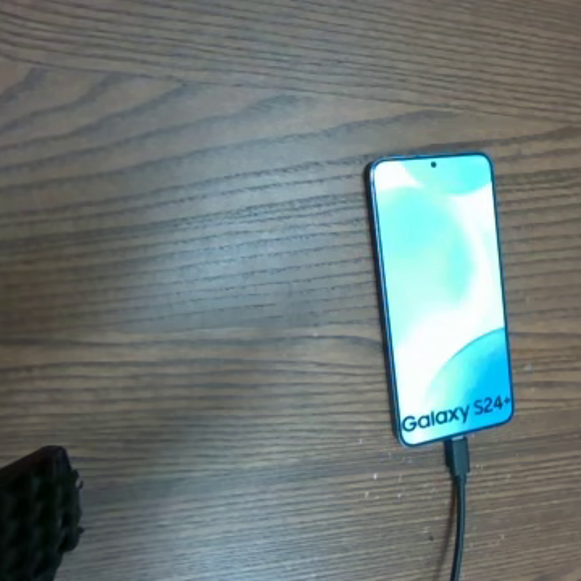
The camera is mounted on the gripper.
How far away from the viewer does the phone sit in meters? Use a full sentence.
Answer: The estimated depth of the phone from the camera is 0.282 m.
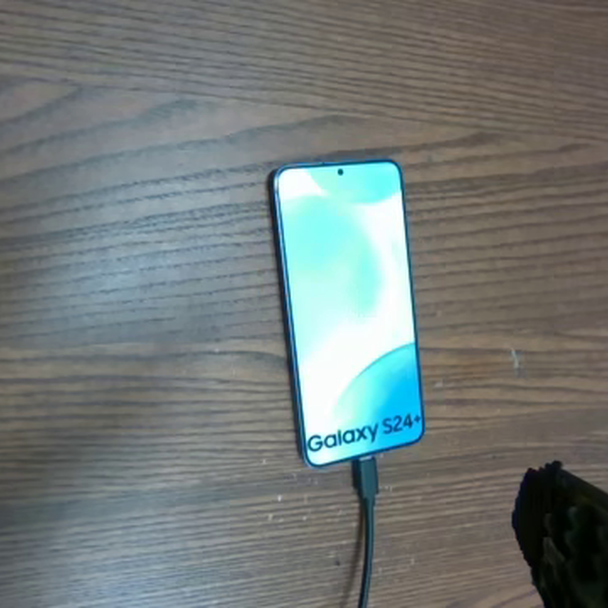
How far away from the viewer does the phone sit in meters? Use a full sentence.
Answer: The estimated depth of the phone from the camera is 0.282 m.
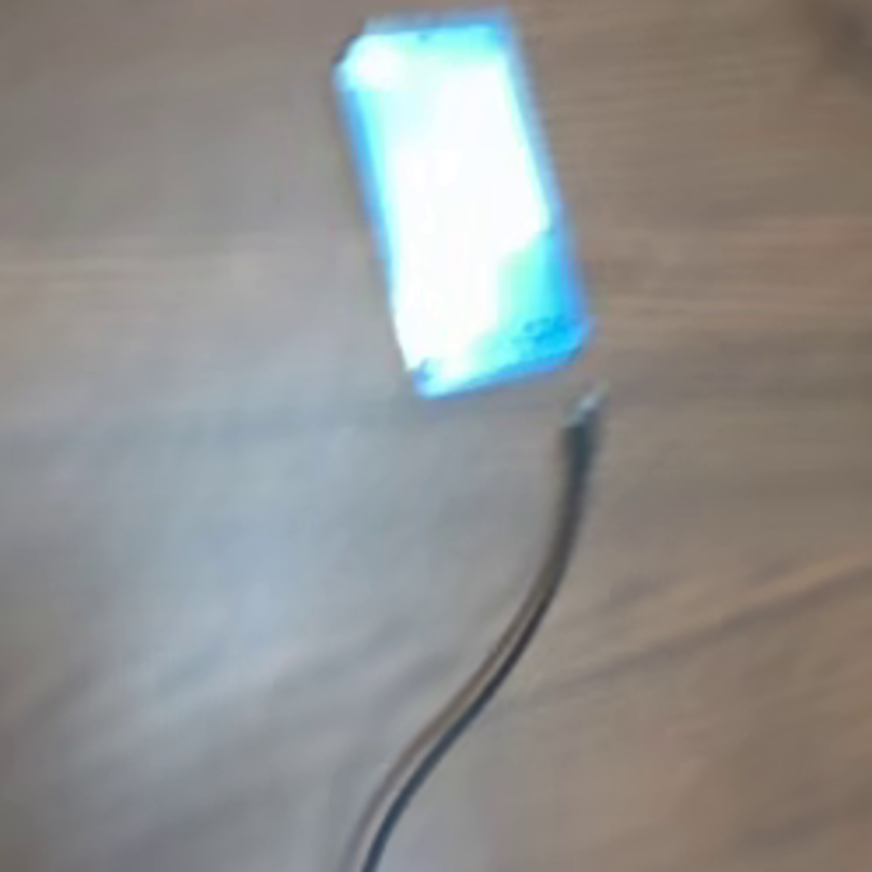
How far away from the viewer does the phone sit in meters? Use a full sentence.
Answer: The estimated depth of the phone from the camera is 0.499 m.
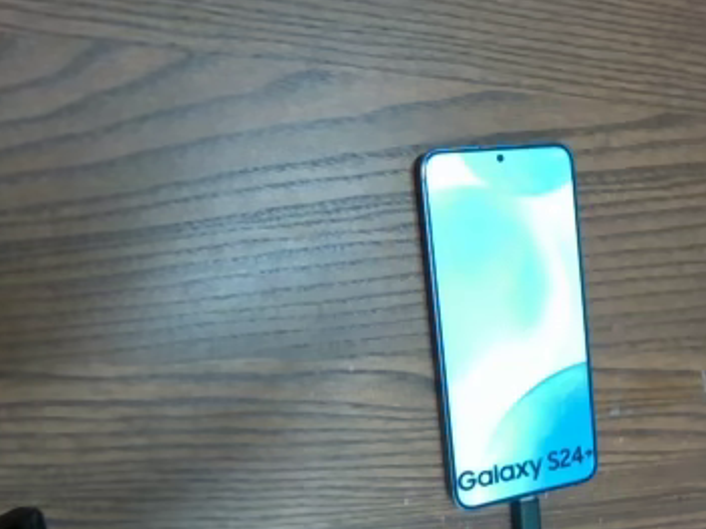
How far away from the viewer does the phone sit in meters? Use a full sentence.
Answer: The estimated depth of the phone from the camera is 0.282 m.
